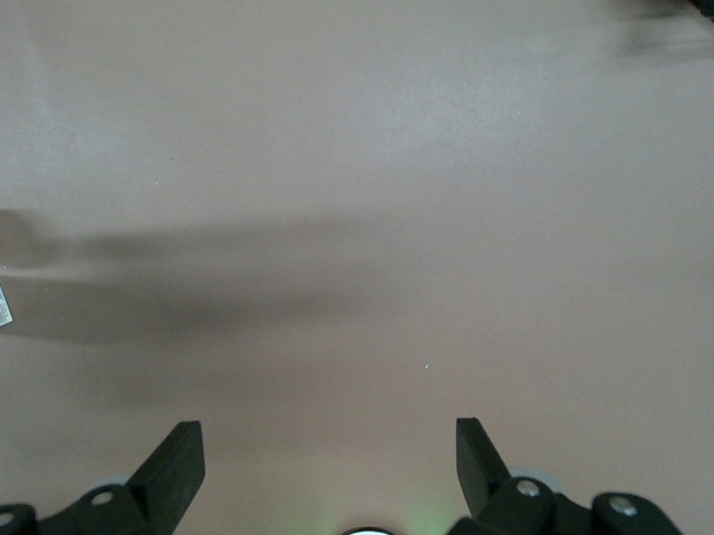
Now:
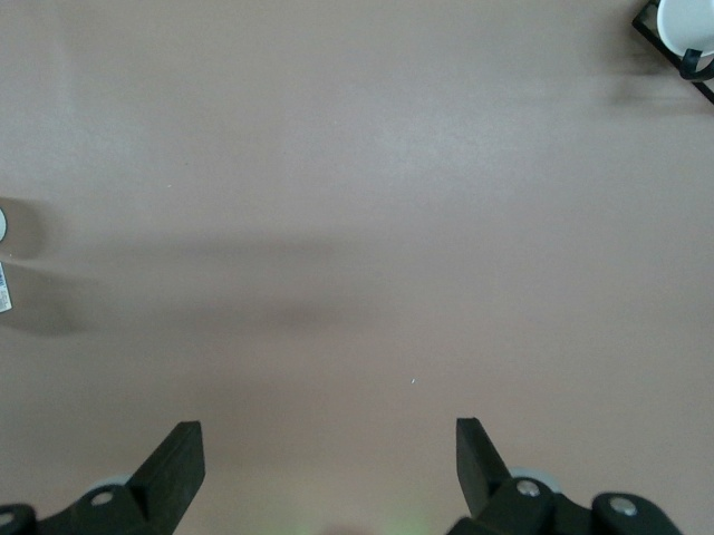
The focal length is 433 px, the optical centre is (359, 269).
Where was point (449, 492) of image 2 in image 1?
hidden
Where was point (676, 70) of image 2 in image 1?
[695, 9]
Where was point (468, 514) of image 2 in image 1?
on the gripper
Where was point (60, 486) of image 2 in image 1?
[82, 491]
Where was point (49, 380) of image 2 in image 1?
[59, 389]
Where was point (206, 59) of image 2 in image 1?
[182, 44]
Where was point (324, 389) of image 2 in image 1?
[335, 380]
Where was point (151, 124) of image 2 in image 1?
[131, 119]
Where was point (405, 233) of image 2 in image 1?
[407, 213]
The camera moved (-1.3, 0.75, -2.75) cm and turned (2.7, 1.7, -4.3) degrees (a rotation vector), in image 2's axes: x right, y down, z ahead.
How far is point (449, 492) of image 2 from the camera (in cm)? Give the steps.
Match in image 1: hidden, so can't triangulate
Estimated depth ≈ 66.6 cm
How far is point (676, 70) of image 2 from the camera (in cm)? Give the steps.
Match in image 1: (695, 9)
Lens distortion: small
Corrected for the turn = (695, 9) rotated by (-2.7, -1.7, 4.3) degrees = (684, 65)
Parallax in x = 684 - 676 = 8 px, too small to triangulate
Estimated depth ≈ 53.5 cm
